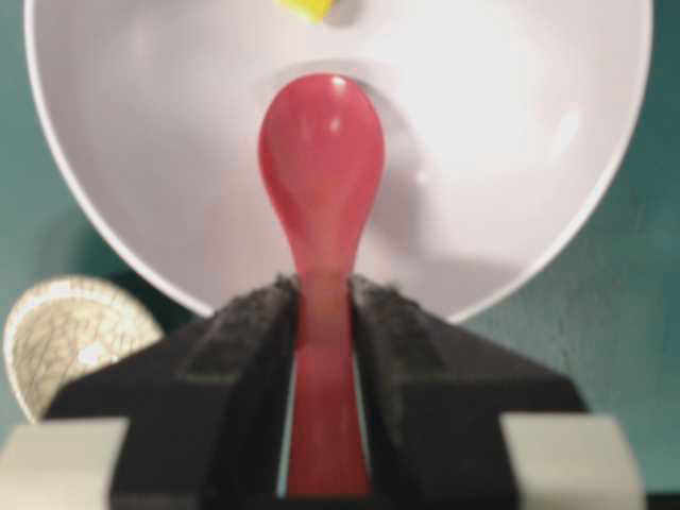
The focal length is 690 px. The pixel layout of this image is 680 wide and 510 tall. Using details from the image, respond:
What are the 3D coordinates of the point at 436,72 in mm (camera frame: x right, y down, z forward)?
(33, -64, 230)

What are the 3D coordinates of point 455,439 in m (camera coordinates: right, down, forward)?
(0.013, 0.019, 0.075)

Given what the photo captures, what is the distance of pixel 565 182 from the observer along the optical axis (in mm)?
190

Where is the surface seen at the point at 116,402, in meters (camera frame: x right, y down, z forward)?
(-0.025, 0.016, 0.079)

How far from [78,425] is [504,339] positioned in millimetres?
227

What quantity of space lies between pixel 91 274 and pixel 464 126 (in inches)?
6.34

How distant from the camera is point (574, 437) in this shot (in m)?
0.075

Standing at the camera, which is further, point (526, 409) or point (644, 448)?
point (644, 448)

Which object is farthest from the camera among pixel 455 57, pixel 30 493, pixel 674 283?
pixel 674 283

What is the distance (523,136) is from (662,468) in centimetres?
17.5

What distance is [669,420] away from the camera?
28.8 cm

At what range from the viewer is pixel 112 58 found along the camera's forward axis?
0.674 feet

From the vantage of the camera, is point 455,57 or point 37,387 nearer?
point 455,57

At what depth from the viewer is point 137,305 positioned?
256 millimetres

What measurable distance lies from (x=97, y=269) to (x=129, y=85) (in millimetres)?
97

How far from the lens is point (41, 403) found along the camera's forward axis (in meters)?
0.280

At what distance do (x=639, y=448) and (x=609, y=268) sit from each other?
8.6cm

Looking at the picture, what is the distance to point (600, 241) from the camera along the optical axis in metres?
0.262

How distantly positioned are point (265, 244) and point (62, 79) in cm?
7.8

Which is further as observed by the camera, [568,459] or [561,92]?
[561,92]

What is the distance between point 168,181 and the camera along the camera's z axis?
22.0 centimetres

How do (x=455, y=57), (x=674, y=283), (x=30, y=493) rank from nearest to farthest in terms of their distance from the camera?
(x=30, y=493)
(x=455, y=57)
(x=674, y=283)

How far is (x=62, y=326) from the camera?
277 millimetres
